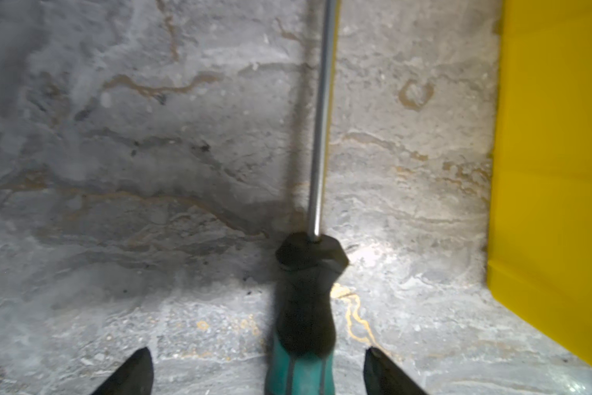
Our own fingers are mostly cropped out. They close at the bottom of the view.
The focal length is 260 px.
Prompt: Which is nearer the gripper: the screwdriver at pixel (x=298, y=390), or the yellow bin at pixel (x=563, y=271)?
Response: the screwdriver

